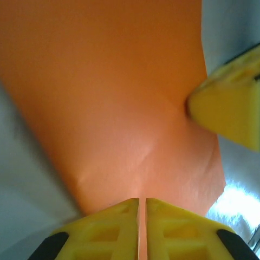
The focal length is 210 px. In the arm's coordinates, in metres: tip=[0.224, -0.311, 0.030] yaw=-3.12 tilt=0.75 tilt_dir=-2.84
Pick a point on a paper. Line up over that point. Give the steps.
Paper: pixel (117, 97)
Where the gripper would land: (124, 197)
Offset right in the picture ≈ -0.002 m
Offset up in the picture ≈ 0.048 m
Picture right, in the arm's axes = (cos(yaw), sin(yaw)) = (cos(-3.12), sin(-3.12)) = (-1.000, -0.022)
Picture up, in the arm's axes = (-sin(yaw), cos(yaw)) = (0.022, -1.000)
Move = offset right × picture right + offset up × picture up = -0.002 × (-1.000, -0.022) + 0.048 × (0.022, -1.000) = (0.003, -0.048) m
New position = tip + move = (0.224, -0.311) + (0.003, -0.048) = (0.227, -0.359) m
Length of the move = √(0.003² + (-0.048)²) = 0.048 m
Lined up before moving (within 0.02 m)? 0.048 ≥ 0.02, so no
